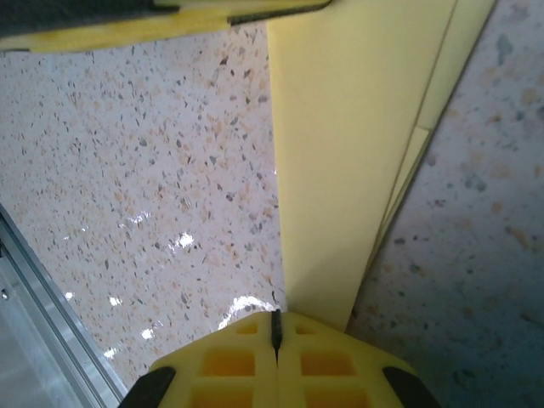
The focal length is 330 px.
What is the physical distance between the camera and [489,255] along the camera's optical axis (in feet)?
0.204

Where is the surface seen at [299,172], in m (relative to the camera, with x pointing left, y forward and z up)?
(-0.007, 0.084, 0.009)

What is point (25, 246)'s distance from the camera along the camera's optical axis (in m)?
0.236

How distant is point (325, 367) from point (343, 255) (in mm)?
26

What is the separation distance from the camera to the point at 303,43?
77 mm

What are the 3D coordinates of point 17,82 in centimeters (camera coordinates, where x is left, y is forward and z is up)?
(14.2, 18.3, 7.0)

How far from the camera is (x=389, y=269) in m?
0.075

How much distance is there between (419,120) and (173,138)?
0.254 feet

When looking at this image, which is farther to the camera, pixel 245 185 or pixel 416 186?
pixel 245 185

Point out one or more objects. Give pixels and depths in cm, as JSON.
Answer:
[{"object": "paper", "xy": [340, 153], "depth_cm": 7.7}, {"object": "rail", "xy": [61, 335], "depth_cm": 22.9}]

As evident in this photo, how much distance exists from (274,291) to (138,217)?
0.228 ft

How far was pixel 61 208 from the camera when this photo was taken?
18.1cm

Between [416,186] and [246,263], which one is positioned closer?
[416,186]

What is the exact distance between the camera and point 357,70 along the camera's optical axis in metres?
0.071

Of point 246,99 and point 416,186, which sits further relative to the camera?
point 246,99

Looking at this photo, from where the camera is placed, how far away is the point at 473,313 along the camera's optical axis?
0.066m

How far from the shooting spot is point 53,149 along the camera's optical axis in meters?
0.171

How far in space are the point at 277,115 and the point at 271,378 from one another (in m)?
0.060
